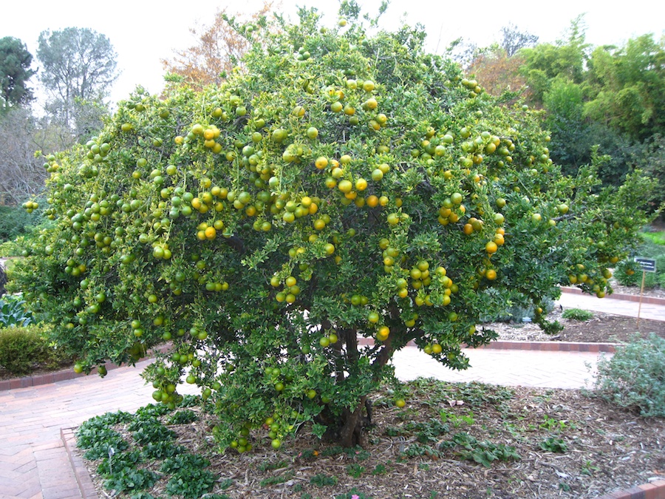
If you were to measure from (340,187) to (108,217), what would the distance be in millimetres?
1576

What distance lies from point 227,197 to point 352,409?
1625 mm

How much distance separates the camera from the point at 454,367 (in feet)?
11.2

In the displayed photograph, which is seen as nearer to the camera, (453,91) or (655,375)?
(453,91)

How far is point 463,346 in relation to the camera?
8156 millimetres

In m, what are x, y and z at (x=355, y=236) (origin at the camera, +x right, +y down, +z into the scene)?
(0.14, -0.08, 3.20)

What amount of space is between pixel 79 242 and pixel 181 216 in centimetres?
76

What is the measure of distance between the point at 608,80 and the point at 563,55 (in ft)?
16.3

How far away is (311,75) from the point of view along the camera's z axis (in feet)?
9.86

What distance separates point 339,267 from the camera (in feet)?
10.1

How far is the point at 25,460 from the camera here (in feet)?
16.3

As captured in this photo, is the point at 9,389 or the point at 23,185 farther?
the point at 23,185

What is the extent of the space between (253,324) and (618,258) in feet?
8.46

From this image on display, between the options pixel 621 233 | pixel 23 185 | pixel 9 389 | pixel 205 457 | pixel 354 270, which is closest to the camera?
pixel 354 270

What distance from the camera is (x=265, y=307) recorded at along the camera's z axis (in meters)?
3.43

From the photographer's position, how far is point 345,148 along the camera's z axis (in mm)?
2828

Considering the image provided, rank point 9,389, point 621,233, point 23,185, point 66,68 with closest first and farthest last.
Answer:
1. point 621,233
2. point 9,389
3. point 23,185
4. point 66,68

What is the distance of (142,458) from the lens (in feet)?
14.9

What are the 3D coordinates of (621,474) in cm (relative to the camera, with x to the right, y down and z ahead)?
(225, 175, 414)

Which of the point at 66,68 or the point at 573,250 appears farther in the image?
the point at 66,68

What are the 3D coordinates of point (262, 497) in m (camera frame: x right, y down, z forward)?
(-0.51, 1.80, 3.87)

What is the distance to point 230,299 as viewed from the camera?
3475mm

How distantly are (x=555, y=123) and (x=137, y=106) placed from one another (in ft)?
75.7
